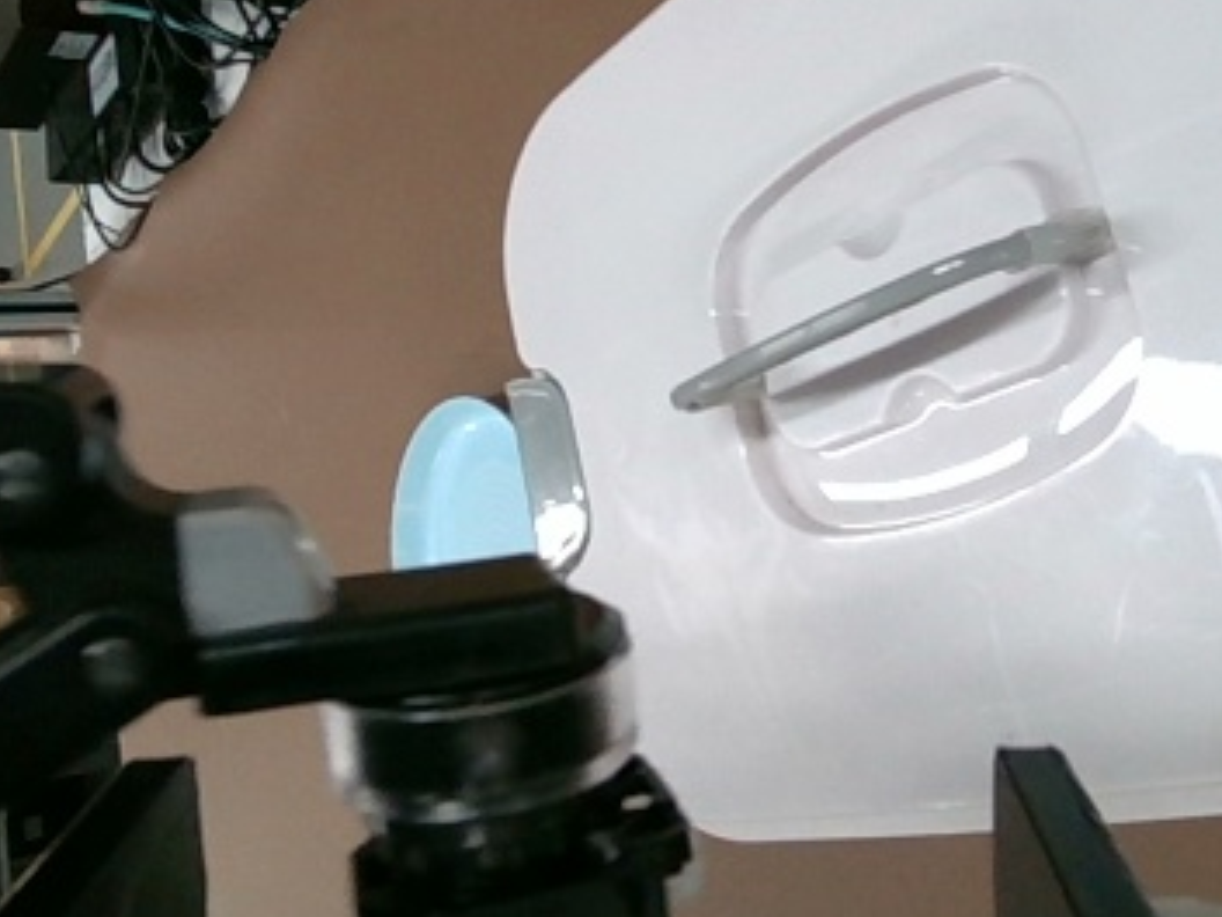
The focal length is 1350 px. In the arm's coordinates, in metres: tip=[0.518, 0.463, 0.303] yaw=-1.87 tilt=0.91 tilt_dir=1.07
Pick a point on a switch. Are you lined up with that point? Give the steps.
Switch: at (501, 887)
Spot straight below the gripper: (596, 776)
Error right in the picture: about 0.001 m
Error up in the picture: about -0.009 m
Picture right, in the arm's axes = (cos(yaw), sin(yaw)) = (cos(-1.87), sin(-1.87)) = (-0.295, -0.956)
Picture up, in the arm's axes = (-sin(yaw), cos(yaw)) = (0.956, -0.295)
Move = error right * picture right + error up * picture up = 0.001 * (-0.295, -0.956) + (-0.009) * (0.956, -0.295) = (-0.009, 0.002) m
New position = tip + move = (0.518, 0.463) + (-0.009, 0.002) = (0.509, 0.465) m
Length of the move = sqrt((-0.009)^2 + 0.002^2) = 0.009 m
Lined up (within 0.02 m)? 0.009 < 0.02, so yes
